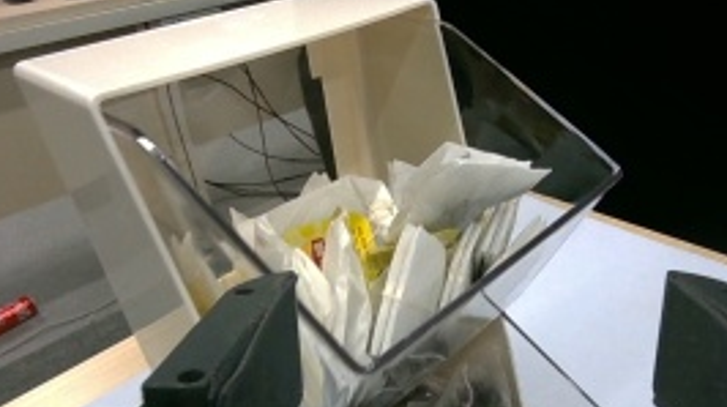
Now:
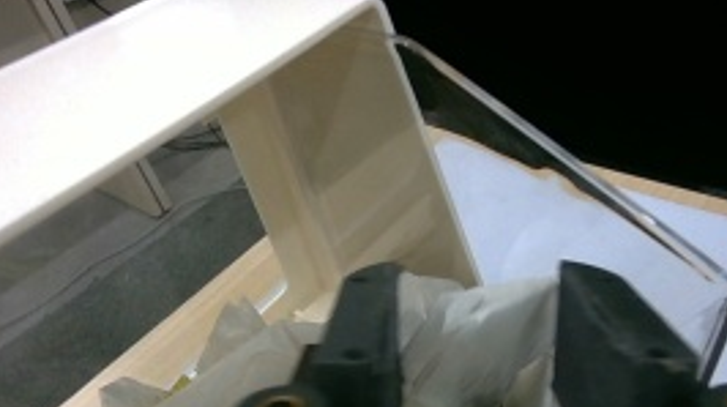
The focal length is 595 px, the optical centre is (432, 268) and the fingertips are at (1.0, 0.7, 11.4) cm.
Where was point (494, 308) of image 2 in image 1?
[474, 161]
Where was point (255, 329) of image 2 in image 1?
[331, 180]
